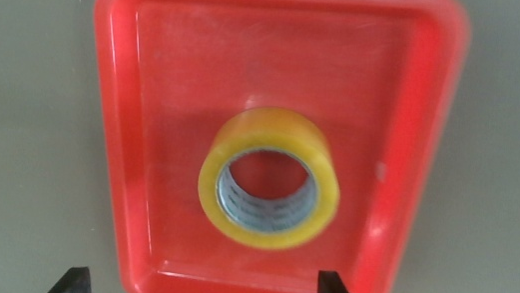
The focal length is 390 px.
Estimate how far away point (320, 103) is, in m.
0.32
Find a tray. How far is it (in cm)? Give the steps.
Pixel: (121, 147)
Edge pixels: (106, 142), (430, 162)
Size in pixels = sqrt((430 - 106)^2 + (162 - 142)^2) = 325 px
Actual size ≈ 26.5 cm
Distance from the camera = focal length * actual size / size in pixels = 390 * 26.5 / 325 = 31.8 cm
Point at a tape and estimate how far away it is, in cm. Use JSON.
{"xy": [268, 192], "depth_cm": 36.6}
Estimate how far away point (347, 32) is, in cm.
29.3
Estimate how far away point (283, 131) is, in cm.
28.5
